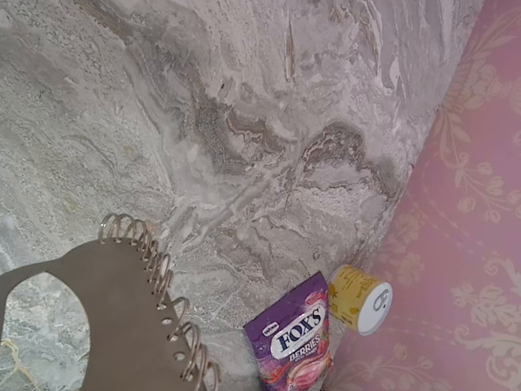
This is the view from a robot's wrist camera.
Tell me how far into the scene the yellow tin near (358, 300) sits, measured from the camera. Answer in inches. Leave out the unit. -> 22.5
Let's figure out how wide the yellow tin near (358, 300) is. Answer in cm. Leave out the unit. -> 9.0
